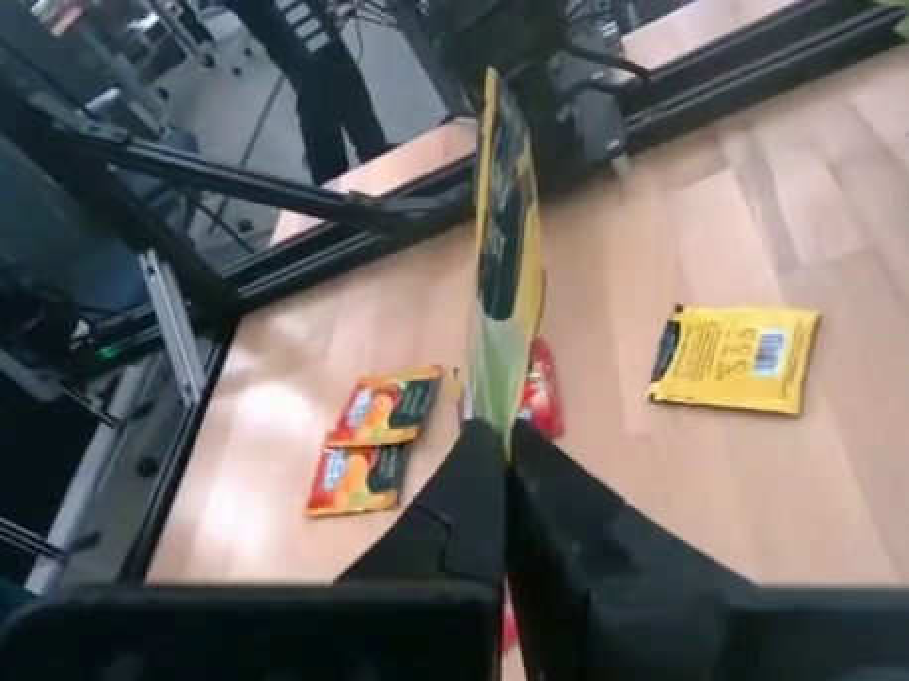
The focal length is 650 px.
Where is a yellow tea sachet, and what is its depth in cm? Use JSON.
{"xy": [731, 364], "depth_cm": 33.3}
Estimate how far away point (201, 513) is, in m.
0.502
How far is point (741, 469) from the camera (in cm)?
30.1
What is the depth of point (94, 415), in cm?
258.3
